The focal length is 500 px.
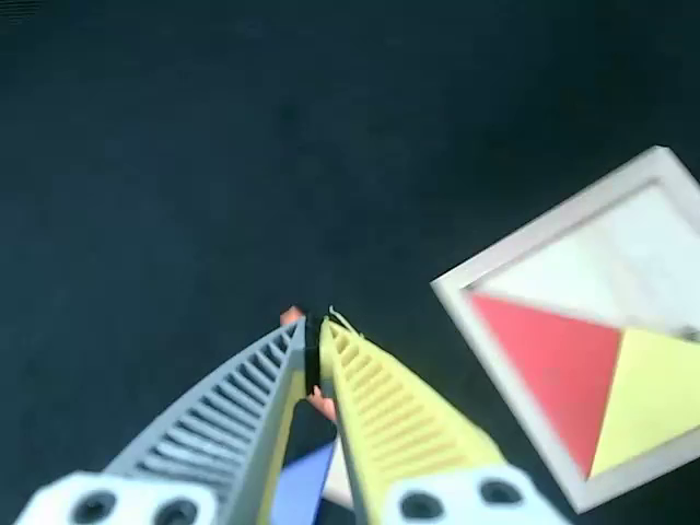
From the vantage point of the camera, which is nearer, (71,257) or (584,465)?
(584,465)

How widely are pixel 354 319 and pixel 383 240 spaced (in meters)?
0.043

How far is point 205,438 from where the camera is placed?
87 mm

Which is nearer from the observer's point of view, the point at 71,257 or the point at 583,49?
the point at 583,49

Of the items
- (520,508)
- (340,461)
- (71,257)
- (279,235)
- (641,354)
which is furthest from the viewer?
(71,257)

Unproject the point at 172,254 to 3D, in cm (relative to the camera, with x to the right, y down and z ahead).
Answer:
(-9.4, -0.1, 28.2)

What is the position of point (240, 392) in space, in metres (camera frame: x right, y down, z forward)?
(-0.020, 0.027, 0.099)

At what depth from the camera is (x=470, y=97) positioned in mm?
250

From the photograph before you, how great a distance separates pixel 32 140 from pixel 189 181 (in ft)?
0.388

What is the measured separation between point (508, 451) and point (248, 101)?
0.739 ft

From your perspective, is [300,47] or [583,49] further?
[300,47]

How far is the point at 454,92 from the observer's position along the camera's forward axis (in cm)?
25.3

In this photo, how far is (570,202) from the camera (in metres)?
0.229

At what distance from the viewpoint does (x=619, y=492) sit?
0.216m

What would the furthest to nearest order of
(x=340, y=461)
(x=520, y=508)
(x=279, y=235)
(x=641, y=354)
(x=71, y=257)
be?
1. (x=71, y=257)
2. (x=279, y=235)
3. (x=340, y=461)
4. (x=641, y=354)
5. (x=520, y=508)

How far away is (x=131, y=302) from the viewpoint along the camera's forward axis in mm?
284

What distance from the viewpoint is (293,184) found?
269mm

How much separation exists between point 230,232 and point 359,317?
86 mm

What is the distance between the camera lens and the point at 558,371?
22.5 cm

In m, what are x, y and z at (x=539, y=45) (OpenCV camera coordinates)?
(0.097, -0.102, 0.241)

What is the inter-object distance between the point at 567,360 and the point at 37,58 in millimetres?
362

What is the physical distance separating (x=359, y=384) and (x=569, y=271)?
0.535 feet

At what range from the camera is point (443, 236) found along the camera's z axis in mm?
246
